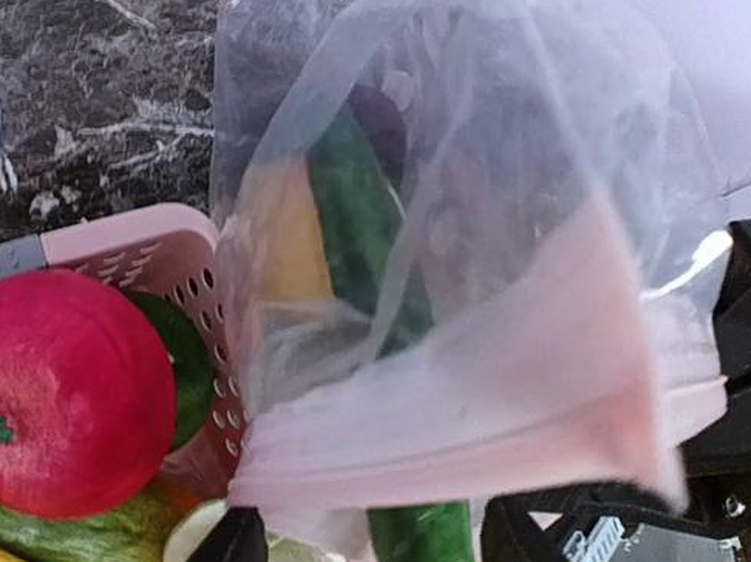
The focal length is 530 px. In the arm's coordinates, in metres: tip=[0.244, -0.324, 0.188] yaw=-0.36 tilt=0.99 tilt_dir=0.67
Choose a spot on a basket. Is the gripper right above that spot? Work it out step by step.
Basket: pixel (153, 249)
Going straight down, the gripper lands at: (374, 520)
Error right in the image ≈ -0.020 m
Error up in the image ≈ 0.083 m
Image right, in the arm's axes = (cos(yaw), sin(yaw)) = (cos(-0.36), sin(-0.36)) = (0.936, -0.352)
Image up, in the arm's axes = (-sin(yaw), cos(yaw)) = (0.352, 0.936)
Move = error right × image right + error up × image up = -0.020 × (0.936, -0.352) + 0.083 × (0.352, 0.936) = (0.010, 0.085) m
Target = tip + move = (0.244, -0.324) + (0.010, 0.085) = (0.254, -0.239) m
Distance to move = √(0.010² + 0.085²) = 0.086 m
Lined up (within 0.02 m)? 0.086 ≥ 0.02, so no
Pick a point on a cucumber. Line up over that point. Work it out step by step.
Cucumber: pixel (422, 542)
Going straight down, the gripper lands at: (374, 520)
Error right in the image ≈ 0.002 m
Error up in the image ≈ -0.003 m
Image right, in the arm's axes = (cos(yaw), sin(yaw)) = (cos(-0.36), sin(-0.36)) = (0.936, -0.352)
Image up, in the arm's axes = (-sin(yaw), cos(yaw)) = (0.352, 0.936)
Move = error right × image right + error up × image up = 0.002 × (0.936, -0.352) + (-0.003) × (0.352, 0.936) = (0.001, -0.004) m
Target = tip + move = (0.244, -0.324) + (0.001, -0.004) = (0.245, -0.328) m
Distance to move = √(0.001² + (-0.004)²) = 0.004 m
Lined up to begin with (within 0.02 m)? 0.004 < 0.02, so yes
